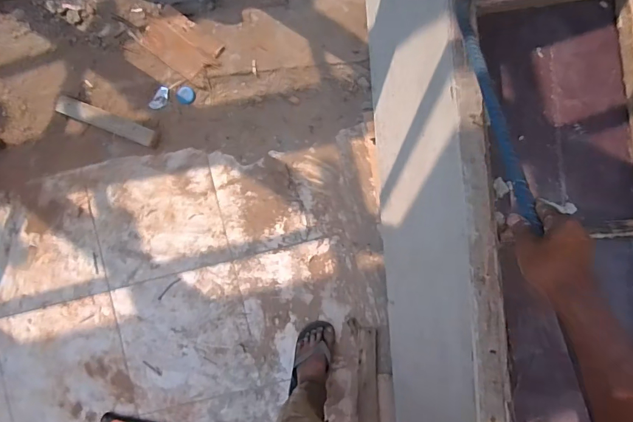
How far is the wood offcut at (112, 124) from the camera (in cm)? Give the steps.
Edges: (56, 102), (157, 140)
Physical span: about 33.5 cm
Apparent span = sqrt((157 - 56)^2 + (140 - 102)^2) = 108 px
Focal length: about 400 px
Depth = focal length * physical span / apparent span = 400 * 33.5 / 108 = 124.1 cm
